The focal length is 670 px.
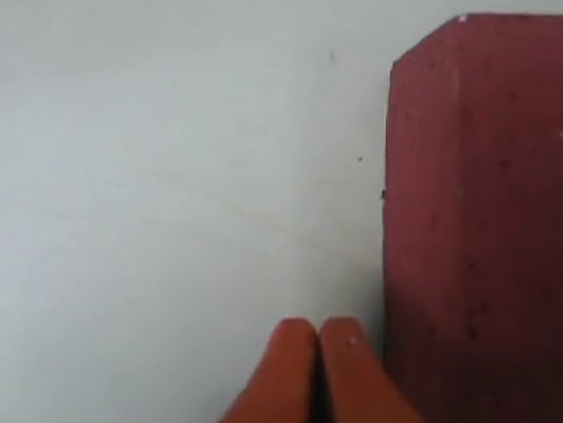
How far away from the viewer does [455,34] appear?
0.108 m

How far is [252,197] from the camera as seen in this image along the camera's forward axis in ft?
0.513

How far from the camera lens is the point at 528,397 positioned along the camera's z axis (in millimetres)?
108

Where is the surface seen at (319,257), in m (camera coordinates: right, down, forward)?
(0.009, 0.011, 0.158)

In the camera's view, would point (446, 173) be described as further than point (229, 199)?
No

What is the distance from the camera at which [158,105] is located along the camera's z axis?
15.4 centimetres

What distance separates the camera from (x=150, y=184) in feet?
0.505

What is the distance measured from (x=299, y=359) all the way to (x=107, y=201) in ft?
0.238

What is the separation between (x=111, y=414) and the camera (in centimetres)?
15.5

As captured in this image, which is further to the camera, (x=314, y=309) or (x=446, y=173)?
(x=314, y=309)

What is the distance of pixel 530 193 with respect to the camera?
108mm

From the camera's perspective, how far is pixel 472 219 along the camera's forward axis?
0.351 ft

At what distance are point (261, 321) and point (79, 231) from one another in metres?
0.046

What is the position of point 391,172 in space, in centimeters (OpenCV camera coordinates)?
(2.5, -0.9, 15.2)

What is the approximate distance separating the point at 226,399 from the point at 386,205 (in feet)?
0.190

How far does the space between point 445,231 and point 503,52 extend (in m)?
0.031

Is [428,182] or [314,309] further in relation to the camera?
[314,309]

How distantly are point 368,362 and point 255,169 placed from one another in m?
0.069

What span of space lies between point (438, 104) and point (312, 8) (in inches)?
2.14

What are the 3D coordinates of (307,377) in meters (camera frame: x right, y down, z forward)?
(0.004, 0.023, 0.094)

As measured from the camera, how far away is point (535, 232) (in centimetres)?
10.8
